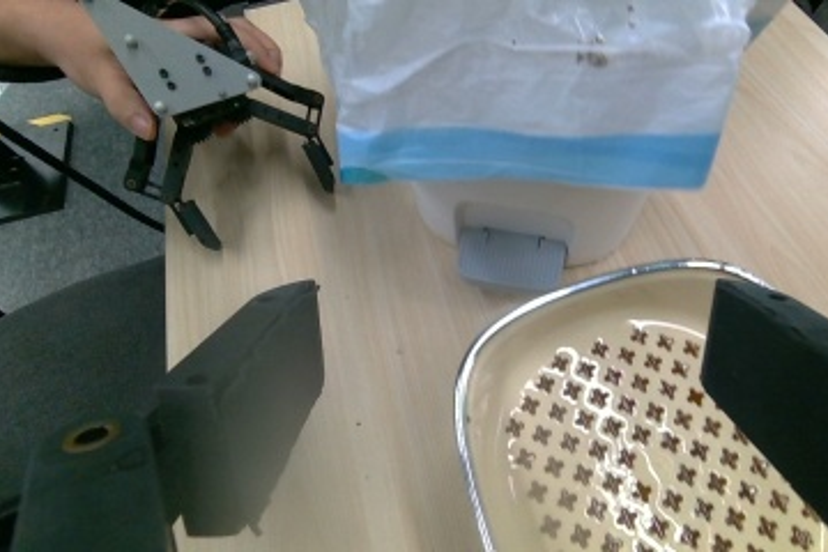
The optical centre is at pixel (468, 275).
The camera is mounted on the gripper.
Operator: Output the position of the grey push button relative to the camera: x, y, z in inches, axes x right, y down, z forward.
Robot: (1.1, -0.4, 12.6)
